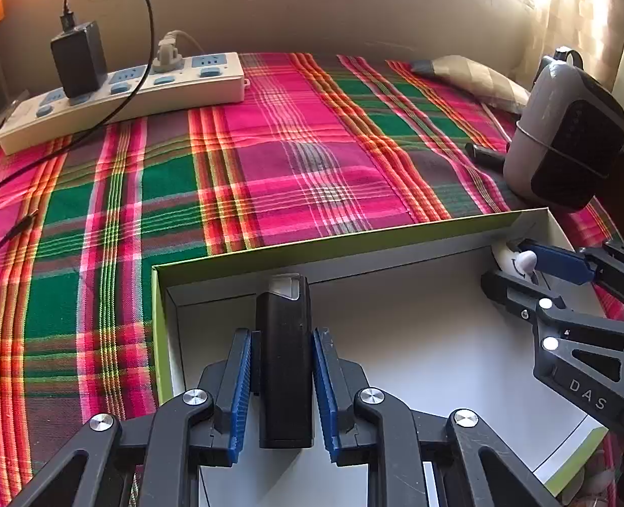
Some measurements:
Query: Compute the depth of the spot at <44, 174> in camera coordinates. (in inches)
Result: 6.7 in.
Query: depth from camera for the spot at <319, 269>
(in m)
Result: 0.139 m.
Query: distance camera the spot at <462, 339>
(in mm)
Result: 144 mm.
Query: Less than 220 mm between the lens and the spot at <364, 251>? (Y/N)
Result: Y.
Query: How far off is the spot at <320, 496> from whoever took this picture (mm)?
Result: 95 mm.
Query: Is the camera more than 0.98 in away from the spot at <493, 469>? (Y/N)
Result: Y.
